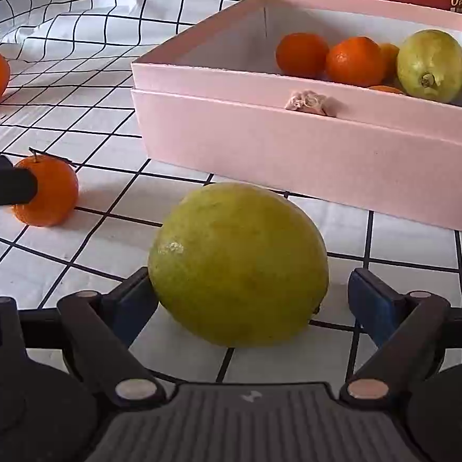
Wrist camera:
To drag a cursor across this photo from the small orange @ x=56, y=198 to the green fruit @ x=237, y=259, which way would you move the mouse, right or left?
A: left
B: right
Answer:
B
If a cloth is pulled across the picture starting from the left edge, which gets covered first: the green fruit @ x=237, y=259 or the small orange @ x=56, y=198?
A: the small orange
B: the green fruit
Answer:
A
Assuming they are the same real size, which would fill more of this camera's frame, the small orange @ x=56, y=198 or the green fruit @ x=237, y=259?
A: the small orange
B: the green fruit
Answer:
B
